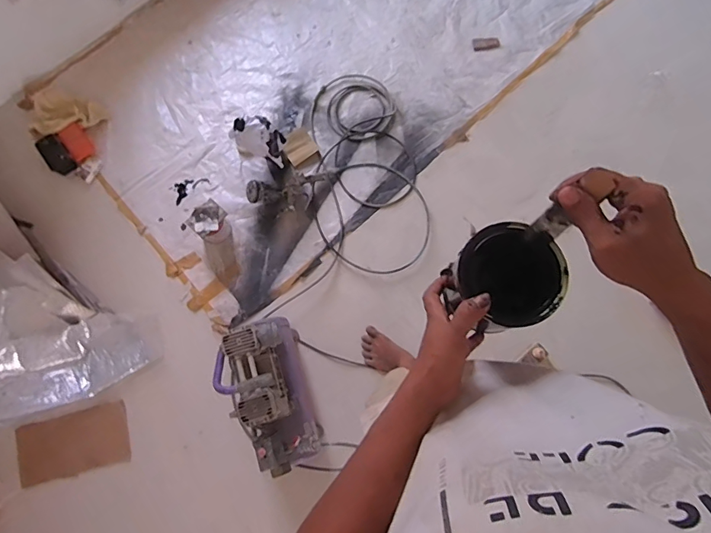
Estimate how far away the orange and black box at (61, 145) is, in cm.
156.1
